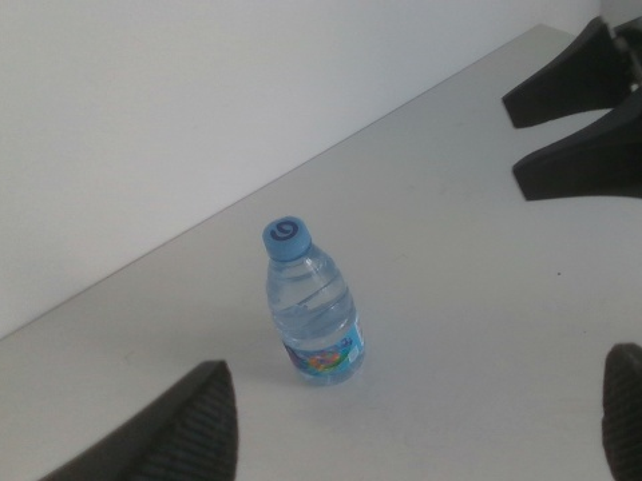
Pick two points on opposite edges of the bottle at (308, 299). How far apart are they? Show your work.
Real span ≈ 6.1 cm
Endpoints: (271, 315), (346, 285)
Span in pixels = sqrt((346 - 271)^2 + (315 - 285)^2) = 81 px
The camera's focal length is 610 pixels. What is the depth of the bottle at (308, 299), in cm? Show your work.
Distance from the camera = focal length * real span / span in pixels = 610 * 6.1 / 81 = 45.9 cm
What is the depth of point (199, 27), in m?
0.585
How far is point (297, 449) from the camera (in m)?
0.484
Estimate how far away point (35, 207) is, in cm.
57.1
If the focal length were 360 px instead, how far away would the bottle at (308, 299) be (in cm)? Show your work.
Distance from the camera = focal length * real span / span in pixels = 360 * 6.1 / 81 = 27.1 cm
